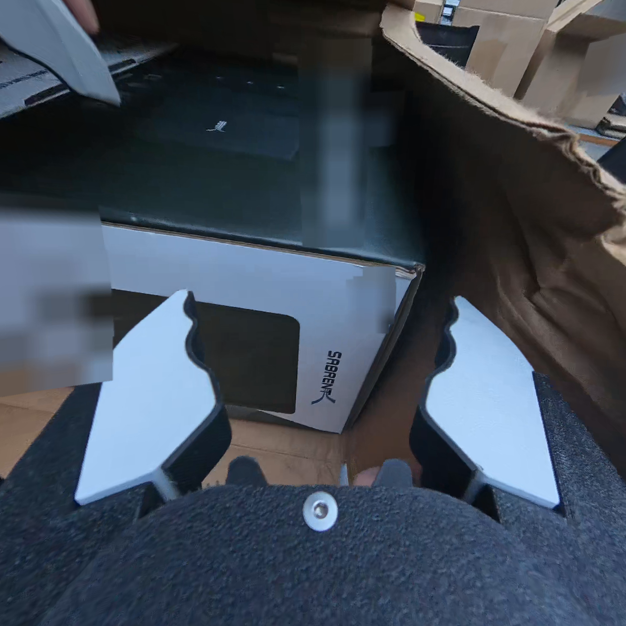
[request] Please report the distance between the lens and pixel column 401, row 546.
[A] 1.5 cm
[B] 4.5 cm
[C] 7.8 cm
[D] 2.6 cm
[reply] [B]
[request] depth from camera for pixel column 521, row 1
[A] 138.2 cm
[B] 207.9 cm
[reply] [A]
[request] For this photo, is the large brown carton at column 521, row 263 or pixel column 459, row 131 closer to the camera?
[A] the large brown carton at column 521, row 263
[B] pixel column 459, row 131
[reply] [A]
